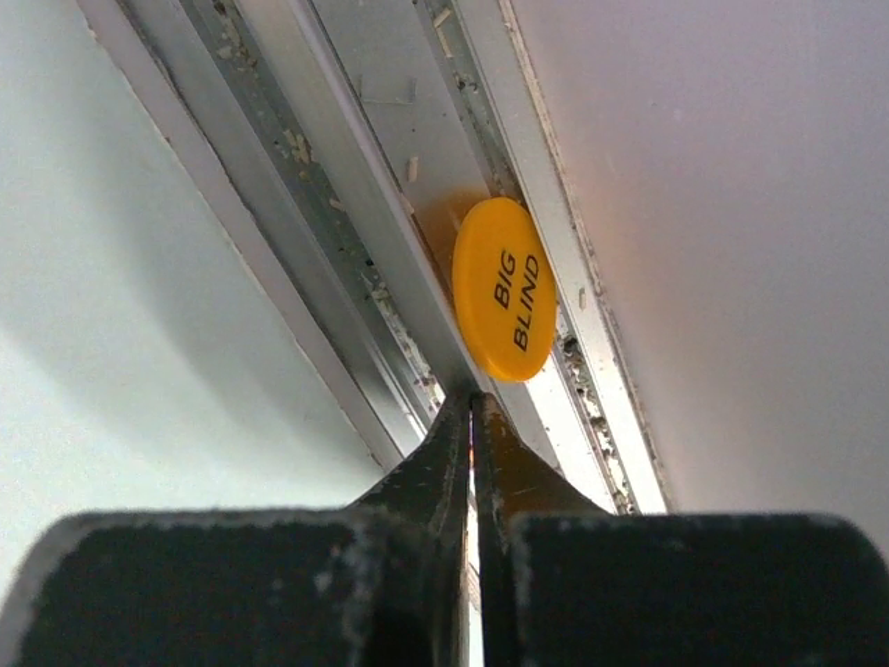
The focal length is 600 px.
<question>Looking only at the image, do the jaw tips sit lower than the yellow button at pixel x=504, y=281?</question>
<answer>Yep.</answer>
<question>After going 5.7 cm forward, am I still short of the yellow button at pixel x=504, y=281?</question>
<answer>Nope.</answer>
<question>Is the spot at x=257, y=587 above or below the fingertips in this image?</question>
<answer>Below.</answer>
